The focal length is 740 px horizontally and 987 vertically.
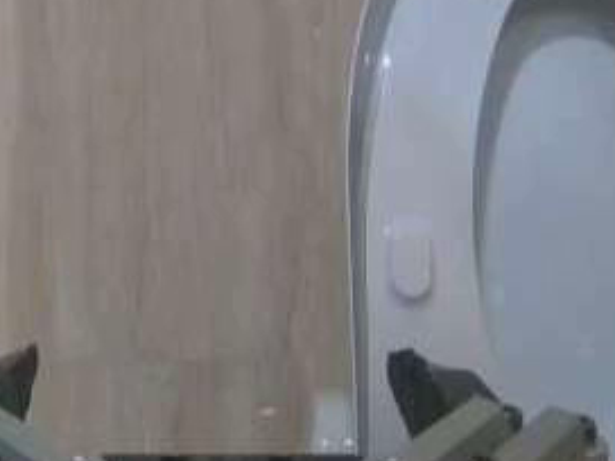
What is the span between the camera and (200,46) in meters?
0.867

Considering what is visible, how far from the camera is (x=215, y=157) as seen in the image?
0.875 meters

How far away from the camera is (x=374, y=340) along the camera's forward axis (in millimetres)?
537

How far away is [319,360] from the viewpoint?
2.938 feet

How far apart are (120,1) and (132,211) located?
0.630 ft

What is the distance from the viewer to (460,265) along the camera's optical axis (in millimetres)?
553

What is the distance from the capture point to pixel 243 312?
88.5 cm

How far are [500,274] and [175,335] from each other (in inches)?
16.20

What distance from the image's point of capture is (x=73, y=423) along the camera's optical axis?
2.843ft

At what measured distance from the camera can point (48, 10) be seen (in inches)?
33.49

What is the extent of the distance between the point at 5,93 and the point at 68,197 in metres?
0.126

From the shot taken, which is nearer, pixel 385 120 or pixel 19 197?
pixel 385 120

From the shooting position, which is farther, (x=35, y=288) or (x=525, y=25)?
(x=35, y=288)

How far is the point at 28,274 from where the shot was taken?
860 millimetres

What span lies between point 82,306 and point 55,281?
40mm

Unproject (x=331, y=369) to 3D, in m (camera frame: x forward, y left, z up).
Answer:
(0.895, -0.021, -0.122)

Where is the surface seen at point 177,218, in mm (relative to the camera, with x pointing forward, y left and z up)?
(874, 160, 10)

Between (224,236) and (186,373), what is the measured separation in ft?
0.431

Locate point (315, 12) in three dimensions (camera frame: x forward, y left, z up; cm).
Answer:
(87.7, -0.5, 19.4)

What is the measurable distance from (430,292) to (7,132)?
55.9 centimetres
